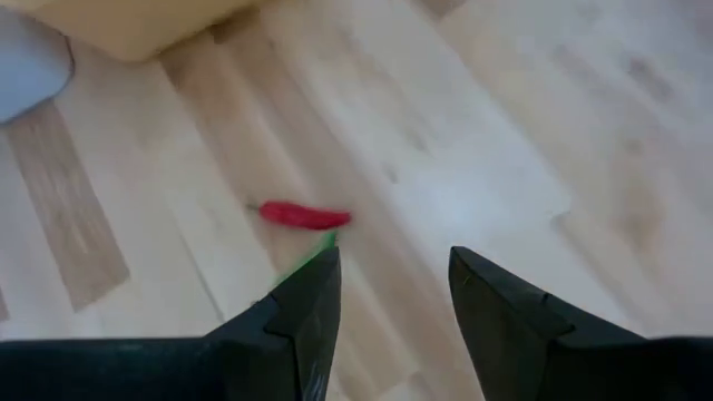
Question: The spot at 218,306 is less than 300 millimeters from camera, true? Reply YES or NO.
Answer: YES

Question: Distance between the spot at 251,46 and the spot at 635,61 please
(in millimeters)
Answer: 257 millimeters

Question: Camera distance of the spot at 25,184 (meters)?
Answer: 0.270 meters

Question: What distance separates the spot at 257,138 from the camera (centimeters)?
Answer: 24.9 centimeters

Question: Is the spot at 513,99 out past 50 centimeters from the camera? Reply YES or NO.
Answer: NO

